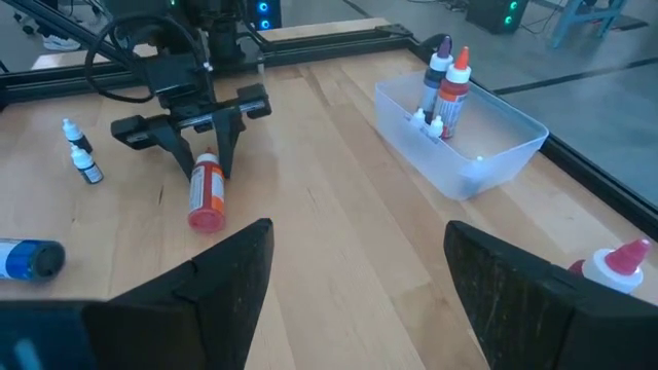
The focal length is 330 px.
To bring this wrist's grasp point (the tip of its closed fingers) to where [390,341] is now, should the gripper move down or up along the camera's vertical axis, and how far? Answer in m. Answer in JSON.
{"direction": "down", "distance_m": 0.110}

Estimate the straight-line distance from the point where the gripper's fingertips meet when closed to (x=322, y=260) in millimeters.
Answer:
222

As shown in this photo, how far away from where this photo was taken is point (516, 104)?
223.0 cm

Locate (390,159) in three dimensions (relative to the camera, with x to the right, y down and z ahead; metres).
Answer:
(0.081, -0.030, 0.435)

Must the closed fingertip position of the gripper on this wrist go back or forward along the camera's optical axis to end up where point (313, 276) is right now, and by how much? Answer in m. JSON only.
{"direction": "forward", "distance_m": 0.201}

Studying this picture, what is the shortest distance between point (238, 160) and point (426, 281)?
26.8 cm

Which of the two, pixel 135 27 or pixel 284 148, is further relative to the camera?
pixel 284 148

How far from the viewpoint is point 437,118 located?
432 millimetres

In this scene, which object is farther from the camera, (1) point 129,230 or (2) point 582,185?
(2) point 582,185

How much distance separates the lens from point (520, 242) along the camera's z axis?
0.34 meters

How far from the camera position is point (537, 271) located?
0.07 meters

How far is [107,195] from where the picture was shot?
38.1 centimetres

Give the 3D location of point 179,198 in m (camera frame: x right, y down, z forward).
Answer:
(-0.170, 0.018, 0.380)

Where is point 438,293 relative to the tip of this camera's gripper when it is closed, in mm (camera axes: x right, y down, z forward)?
(89, 81, 190)

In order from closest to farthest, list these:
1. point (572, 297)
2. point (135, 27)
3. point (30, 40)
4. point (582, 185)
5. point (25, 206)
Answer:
point (572, 297) → point (135, 27) → point (25, 206) → point (582, 185) → point (30, 40)

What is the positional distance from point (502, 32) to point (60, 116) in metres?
3.54

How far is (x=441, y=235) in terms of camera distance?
347 mm

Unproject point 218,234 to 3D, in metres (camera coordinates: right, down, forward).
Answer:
(-0.114, 0.054, 0.344)

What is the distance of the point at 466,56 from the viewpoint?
1.348 ft

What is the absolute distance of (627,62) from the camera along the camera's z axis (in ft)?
8.99

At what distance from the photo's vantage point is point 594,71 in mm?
2614

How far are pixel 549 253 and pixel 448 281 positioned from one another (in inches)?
4.49

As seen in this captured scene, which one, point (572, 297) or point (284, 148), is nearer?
point (572, 297)

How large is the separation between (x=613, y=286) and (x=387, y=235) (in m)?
0.18

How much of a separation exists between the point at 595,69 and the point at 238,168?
10.789 ft

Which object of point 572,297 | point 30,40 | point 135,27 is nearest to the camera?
point 572,297

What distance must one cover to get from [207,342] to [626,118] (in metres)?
2.88
